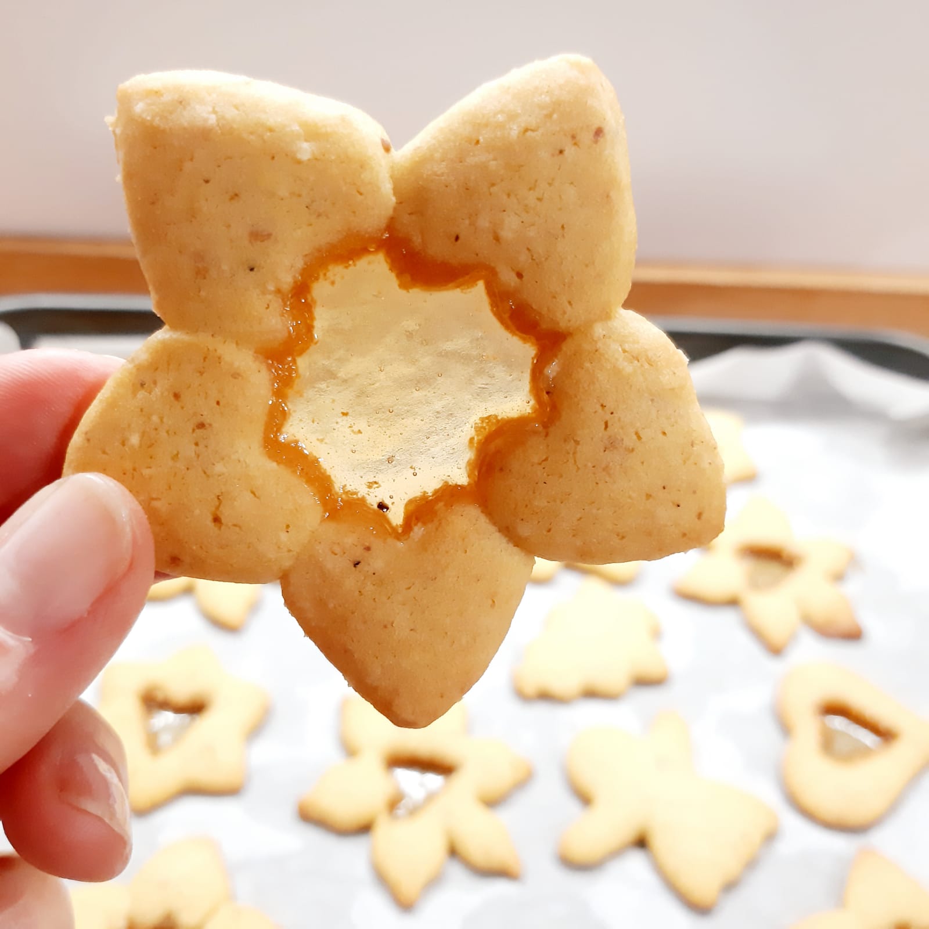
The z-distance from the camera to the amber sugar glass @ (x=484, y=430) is 15.6 centimeters.
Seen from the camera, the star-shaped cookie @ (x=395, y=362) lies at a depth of 15.7 centimeters.
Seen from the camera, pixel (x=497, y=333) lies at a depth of 15.4 centimeters.
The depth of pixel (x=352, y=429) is 15.7 centimeters.
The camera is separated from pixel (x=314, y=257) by 14.7 centimeters.
